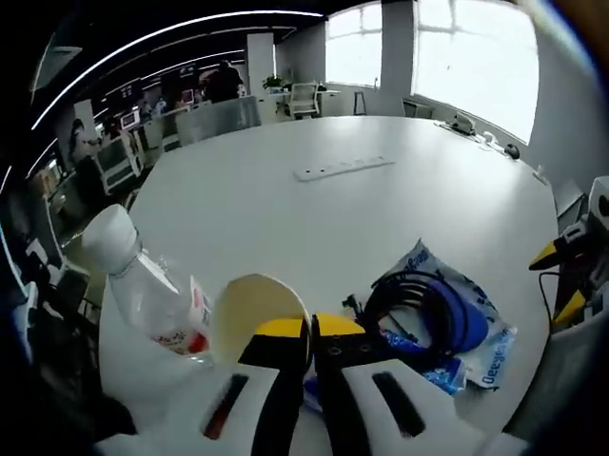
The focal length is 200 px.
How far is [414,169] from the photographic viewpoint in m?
0.478

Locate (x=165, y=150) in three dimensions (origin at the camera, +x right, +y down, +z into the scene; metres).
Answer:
(-1.700, -0.884, 1.762)

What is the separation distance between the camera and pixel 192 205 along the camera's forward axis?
367mm

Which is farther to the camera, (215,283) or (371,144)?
(371,144)

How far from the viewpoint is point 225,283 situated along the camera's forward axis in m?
0.234

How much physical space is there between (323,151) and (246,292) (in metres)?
0.521

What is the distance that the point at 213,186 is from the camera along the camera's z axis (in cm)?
42.2

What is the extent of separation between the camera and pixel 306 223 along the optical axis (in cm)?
31.9

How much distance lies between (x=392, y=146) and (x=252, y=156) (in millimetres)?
461

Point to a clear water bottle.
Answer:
(142, 294)

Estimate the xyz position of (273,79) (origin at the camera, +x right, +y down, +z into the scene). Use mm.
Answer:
(-644, -2528, 2733)

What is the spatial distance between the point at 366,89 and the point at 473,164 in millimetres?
3081

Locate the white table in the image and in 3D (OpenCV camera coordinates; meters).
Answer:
(285, 218), at (-0.041, -0.012, 0.328)

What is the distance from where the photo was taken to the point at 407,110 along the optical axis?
1.904 metres

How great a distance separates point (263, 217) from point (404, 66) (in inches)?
122.75

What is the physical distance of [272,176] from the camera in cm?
44.3

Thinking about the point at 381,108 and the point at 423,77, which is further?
the point at 381,108

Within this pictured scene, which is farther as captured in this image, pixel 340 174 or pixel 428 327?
pixel 340 174

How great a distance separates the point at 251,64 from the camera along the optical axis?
389.9cm

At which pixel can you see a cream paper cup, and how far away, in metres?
(248, 318), 0.107 metres

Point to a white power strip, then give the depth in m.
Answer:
(343,170), 0.458 m
